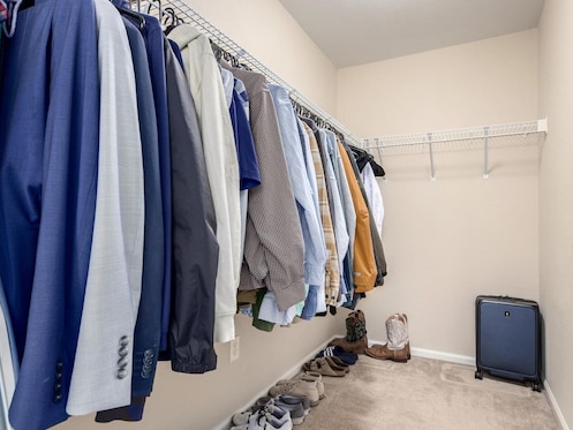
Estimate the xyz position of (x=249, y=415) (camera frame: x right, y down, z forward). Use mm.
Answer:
(-183, 1005, 1761)

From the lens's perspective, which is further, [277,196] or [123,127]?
[277,196]

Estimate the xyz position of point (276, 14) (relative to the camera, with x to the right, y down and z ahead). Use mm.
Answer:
(-64, -1275, 2216)

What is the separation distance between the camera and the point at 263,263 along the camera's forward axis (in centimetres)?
109

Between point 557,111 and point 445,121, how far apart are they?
91cm

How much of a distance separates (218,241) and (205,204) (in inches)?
4.3

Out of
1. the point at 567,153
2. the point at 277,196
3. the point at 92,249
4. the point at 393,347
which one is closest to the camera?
the point at 92,249

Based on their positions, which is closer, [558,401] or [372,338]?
[558,401]

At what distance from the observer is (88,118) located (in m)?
0.62

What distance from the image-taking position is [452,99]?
2.72 m

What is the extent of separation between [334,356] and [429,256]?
1.09 m

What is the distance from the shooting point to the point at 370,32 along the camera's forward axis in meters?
2.59

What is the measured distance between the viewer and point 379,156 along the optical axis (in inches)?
118

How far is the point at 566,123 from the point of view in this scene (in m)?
1.69

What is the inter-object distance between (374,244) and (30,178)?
67.2 inches

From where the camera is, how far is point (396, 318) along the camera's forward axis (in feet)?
8.96

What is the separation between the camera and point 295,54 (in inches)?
97.0

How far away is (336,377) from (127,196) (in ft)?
7.01

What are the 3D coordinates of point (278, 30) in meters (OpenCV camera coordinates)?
(-0.05, -1.19, 2.24)

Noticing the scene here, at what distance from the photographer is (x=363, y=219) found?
5.90 feet

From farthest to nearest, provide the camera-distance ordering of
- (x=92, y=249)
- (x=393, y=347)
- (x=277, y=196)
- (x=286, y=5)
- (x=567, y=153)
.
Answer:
1. (x=393, y=347)
2. (x=286, y=5)
3. (x=567, y=153)
4. (x=277, y=196)
5. (x=92, y=249)

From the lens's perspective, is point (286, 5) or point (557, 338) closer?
point (557, 338)

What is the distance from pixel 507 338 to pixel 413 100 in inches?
74.7
